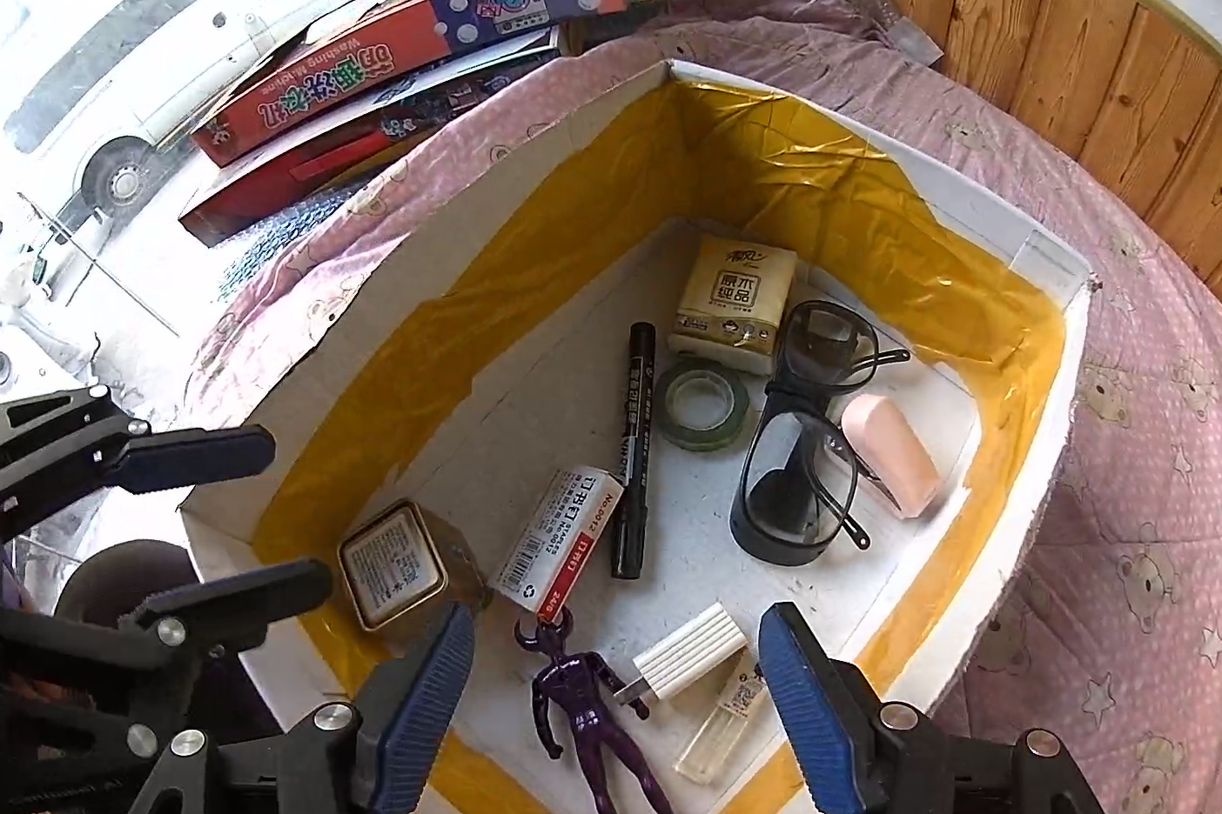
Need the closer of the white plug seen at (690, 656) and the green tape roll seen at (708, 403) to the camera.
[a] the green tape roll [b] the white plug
b
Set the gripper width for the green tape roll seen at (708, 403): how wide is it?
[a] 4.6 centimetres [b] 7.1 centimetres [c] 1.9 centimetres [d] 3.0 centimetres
a
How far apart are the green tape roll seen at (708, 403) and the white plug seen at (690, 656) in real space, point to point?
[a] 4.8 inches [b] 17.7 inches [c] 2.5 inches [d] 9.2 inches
a
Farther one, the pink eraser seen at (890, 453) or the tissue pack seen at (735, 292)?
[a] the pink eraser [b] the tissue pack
b
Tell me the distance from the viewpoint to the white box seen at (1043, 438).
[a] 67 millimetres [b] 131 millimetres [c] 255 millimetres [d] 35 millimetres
b
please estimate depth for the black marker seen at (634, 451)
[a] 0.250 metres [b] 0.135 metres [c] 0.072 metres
a
